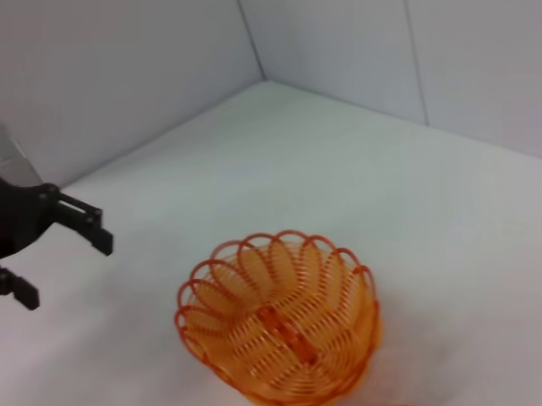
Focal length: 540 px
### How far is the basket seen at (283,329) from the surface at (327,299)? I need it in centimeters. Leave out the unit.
4.0

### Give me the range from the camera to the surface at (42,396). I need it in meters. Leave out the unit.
0.453

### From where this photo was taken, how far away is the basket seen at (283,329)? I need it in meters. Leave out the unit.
0.404

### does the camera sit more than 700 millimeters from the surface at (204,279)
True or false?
false

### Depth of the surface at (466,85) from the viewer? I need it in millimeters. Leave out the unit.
516

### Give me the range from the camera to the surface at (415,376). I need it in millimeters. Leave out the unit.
350

